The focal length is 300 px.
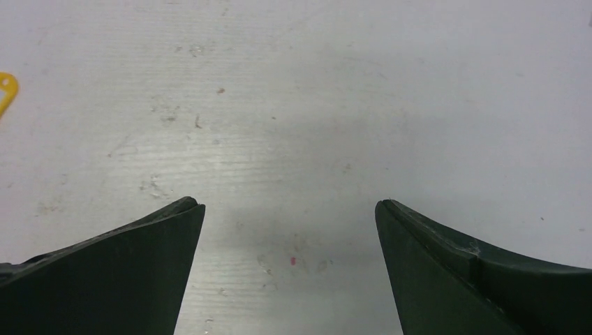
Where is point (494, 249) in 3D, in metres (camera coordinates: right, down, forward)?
(0.056, 0.023, 0.083)

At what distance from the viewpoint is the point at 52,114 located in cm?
21.6

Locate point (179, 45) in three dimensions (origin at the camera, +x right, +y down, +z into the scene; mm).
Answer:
(-85, -90, 222)

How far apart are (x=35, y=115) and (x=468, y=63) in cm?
31.9

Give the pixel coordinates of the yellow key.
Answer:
(5, 94)

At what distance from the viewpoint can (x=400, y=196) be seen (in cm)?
21.6

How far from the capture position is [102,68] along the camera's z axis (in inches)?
8.64

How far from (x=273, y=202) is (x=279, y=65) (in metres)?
0.100

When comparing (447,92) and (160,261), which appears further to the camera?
(447,92)

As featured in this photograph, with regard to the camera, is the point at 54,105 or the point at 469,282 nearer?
the point at 469,282

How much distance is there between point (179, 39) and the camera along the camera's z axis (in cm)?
22.3

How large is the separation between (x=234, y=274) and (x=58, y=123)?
166 millimetres

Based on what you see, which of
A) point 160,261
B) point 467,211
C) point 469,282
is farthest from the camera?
point 467,211

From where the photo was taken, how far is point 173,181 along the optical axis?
21.3 centimetres

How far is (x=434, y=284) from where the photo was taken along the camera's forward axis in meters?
0.089

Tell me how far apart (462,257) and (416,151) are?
15.6 cm

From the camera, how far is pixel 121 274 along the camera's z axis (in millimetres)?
81

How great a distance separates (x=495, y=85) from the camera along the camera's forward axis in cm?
22.5
